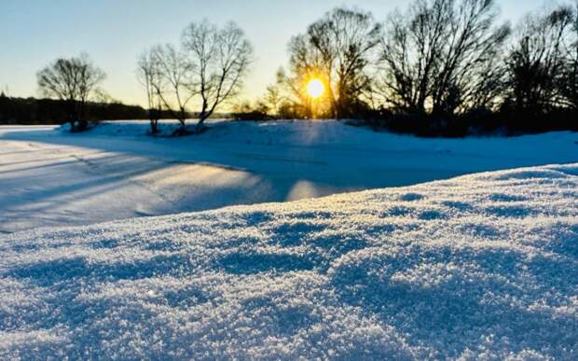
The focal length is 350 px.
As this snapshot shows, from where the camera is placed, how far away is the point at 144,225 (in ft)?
8.31

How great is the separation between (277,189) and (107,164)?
6.52 metres

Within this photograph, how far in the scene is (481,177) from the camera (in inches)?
127

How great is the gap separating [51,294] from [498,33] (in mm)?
23775

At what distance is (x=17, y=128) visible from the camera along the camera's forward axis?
35.8 m

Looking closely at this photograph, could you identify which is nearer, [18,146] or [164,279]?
[164,279]

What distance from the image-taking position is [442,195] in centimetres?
258

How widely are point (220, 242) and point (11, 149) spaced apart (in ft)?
57.6

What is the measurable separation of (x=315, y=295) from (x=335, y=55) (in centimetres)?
3221

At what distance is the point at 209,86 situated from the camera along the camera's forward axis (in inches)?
996

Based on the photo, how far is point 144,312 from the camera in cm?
126

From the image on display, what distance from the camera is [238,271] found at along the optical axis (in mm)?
1561

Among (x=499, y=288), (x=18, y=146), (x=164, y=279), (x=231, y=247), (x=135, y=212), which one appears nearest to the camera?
(x=499, y=288)

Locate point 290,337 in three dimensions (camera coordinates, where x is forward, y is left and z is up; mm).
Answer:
(1100, -4, -488)

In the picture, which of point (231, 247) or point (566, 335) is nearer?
point (566, 335)

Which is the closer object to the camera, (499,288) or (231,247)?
(499,288)

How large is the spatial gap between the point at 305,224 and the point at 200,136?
72.1ft

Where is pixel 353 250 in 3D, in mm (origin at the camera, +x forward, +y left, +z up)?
(1636, -300, -324)

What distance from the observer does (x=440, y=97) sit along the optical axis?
20.1 meters

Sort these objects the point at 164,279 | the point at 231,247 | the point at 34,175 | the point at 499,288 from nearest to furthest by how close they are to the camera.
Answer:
the point at 499,288 → the point at 164,279 → the point at 231,247 → the point at 34,175

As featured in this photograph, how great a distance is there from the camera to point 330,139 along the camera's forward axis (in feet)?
58.3

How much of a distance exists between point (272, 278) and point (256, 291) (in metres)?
0.13

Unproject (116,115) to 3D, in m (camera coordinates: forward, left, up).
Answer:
(55.53, 27.05, 10.26)
